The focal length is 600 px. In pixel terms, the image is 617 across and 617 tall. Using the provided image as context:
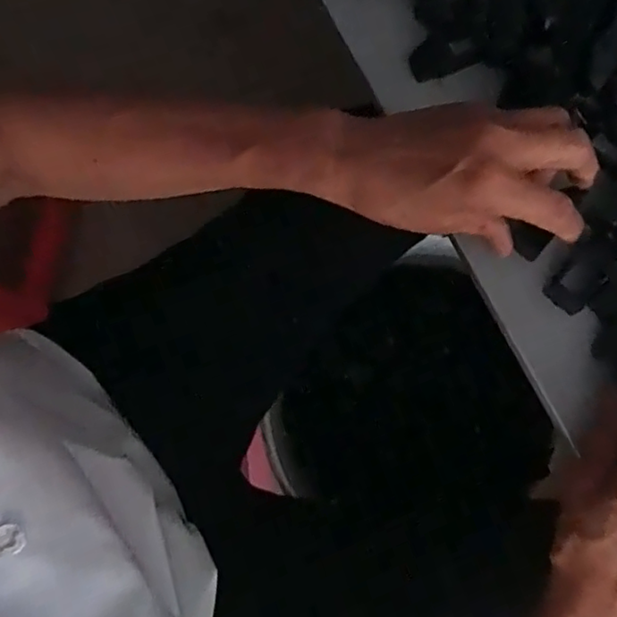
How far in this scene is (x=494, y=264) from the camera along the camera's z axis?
0.34 meters

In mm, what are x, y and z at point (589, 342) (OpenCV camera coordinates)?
(158, 18, 325)

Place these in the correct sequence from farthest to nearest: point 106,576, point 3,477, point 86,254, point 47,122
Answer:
point 86,254, point 47,122, point 106,576, point 3,477

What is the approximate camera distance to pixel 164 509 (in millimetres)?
430

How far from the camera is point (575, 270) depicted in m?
0.33

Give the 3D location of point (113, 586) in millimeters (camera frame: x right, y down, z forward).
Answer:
(-80, 115, 279)

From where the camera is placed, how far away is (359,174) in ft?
0.99

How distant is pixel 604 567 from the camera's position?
0.886 ft

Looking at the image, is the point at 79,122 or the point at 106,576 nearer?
the point at 106,576

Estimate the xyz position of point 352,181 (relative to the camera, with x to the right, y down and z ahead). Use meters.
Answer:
(0.024, -0.066, 0.307)

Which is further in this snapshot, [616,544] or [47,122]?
[47,122]

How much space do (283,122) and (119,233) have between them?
0.62 m

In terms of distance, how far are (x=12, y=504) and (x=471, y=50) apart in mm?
330

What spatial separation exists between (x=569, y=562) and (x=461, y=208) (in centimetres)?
17.5

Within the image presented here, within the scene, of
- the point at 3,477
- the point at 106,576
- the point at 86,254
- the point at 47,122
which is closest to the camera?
the point at 3,477

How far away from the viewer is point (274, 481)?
1.790 ft

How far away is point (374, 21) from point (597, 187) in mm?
178

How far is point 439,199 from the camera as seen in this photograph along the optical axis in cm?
28.7

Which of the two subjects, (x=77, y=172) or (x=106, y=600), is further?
(x=77, y=172)

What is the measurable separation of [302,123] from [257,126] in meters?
0.02

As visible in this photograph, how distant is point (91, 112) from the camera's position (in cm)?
33.5

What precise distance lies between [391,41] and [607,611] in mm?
334

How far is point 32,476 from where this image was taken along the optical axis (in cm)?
26.2
